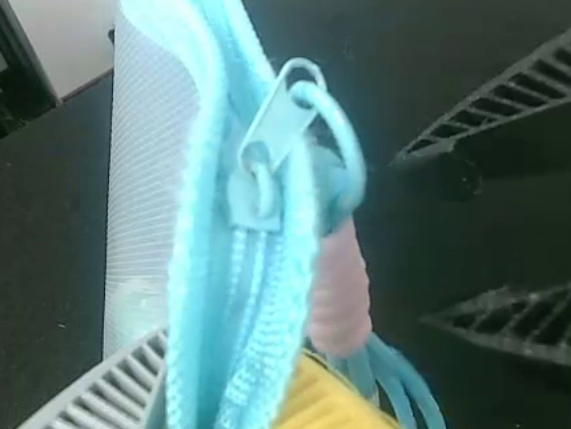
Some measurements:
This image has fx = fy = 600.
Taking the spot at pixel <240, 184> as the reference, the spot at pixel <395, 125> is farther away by 9.4 inches.
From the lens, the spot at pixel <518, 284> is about 10.6 inches away.
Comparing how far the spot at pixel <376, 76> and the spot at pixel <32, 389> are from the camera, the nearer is the spot at pixel <32, 389>.
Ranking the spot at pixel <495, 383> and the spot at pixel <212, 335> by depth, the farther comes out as the spot at pixel <495, 383>.
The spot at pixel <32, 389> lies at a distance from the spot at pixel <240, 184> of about 8.7 inches.
